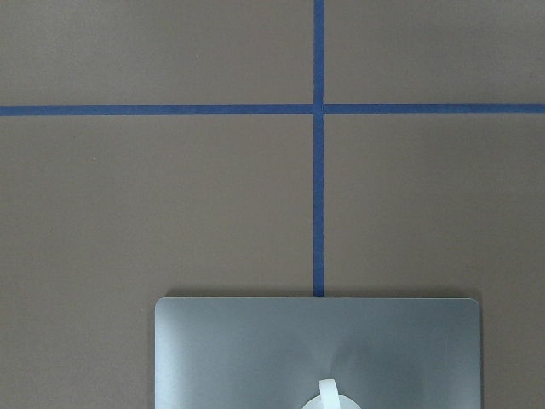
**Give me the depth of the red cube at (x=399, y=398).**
no red cube in this image

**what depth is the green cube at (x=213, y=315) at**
no green cube visible

